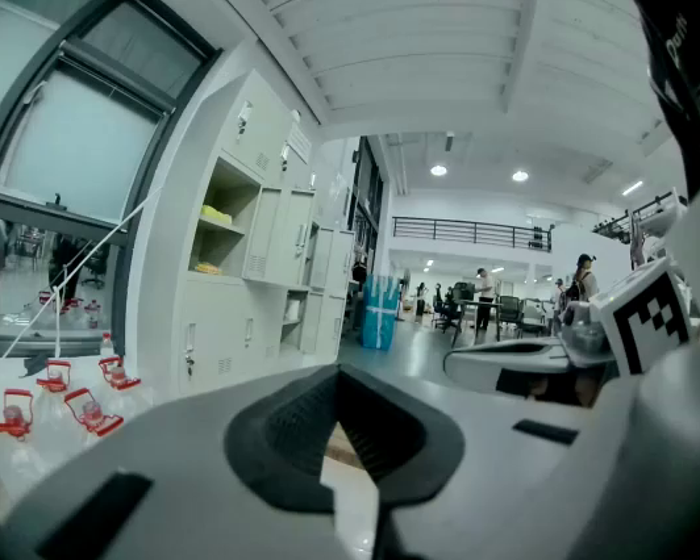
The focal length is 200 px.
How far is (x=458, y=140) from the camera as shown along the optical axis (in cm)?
388.9

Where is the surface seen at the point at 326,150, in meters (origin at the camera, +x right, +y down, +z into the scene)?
(-0.259, -1.555, 2.088)

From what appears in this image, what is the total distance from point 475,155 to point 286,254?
18.570ft

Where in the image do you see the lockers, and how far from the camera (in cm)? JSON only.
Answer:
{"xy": [267, 263], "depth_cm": 77.2}

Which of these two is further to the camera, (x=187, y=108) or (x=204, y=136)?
(x=187, y=108)

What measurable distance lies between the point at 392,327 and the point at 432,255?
14.150 ft

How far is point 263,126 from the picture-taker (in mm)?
698

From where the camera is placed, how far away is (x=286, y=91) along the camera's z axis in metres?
1.244

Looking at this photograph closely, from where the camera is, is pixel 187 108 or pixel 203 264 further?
pixel 187 108

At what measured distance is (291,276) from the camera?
0.783 metres

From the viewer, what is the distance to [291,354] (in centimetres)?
119.5

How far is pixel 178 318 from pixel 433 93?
8.129ft

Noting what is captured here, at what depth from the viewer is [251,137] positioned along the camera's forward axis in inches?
25.86

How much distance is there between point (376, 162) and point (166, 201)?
5.633 metres

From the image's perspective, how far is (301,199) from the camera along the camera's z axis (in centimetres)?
79.6

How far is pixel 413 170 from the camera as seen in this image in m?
5.525

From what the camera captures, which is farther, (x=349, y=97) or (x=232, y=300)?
(x=349, y=97)

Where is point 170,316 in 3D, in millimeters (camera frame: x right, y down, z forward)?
(-578, 127, 498)
